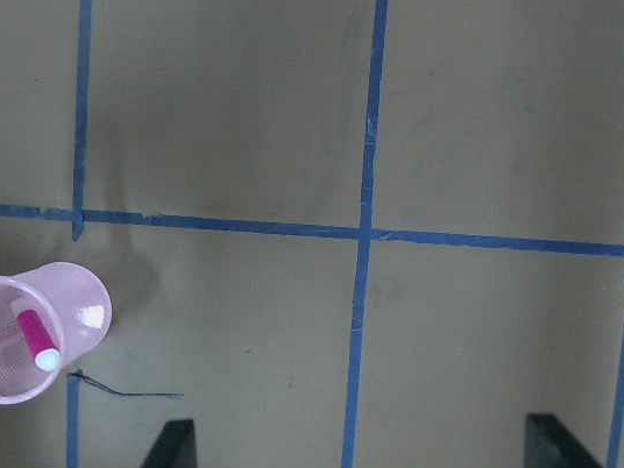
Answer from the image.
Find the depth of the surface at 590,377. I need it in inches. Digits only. 18.8
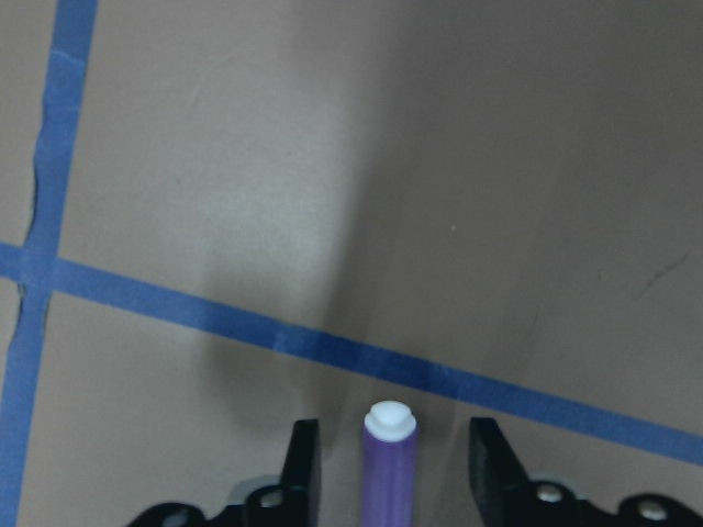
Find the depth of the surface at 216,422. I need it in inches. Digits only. 6.2
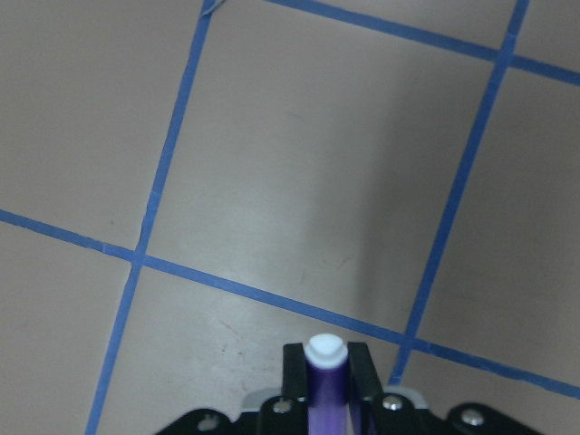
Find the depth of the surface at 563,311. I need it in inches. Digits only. 13.5
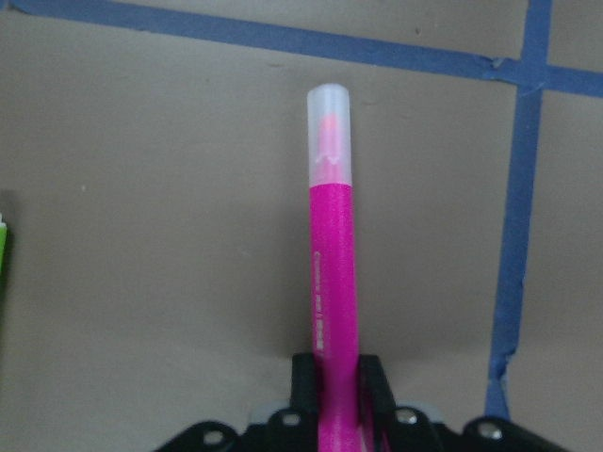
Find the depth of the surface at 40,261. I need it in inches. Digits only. 6.3
